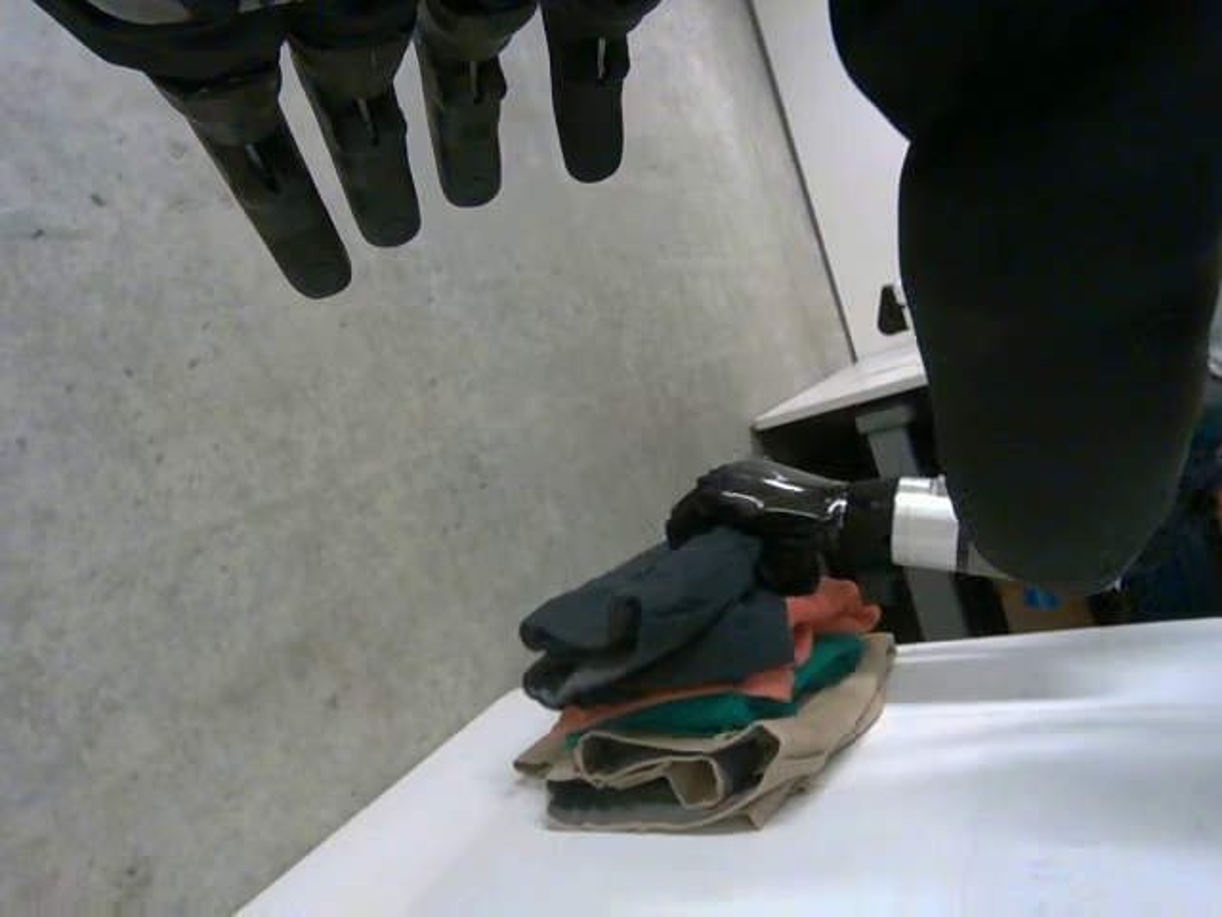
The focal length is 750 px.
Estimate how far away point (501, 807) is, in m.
0.622
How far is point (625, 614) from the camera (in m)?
0.489
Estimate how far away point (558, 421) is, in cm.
111.4
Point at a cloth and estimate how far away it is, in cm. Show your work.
Pixel: (625, 782)
Edges: (549, 814), (879, 711)
Size in pixels = √((879 − 549)² + (814 − 711)²) = 346 px
Real size ≈ 25.6 cm
Depth = focal length × real size / size in pixels = 750 × 25.6 / 346 = 55.5 cm
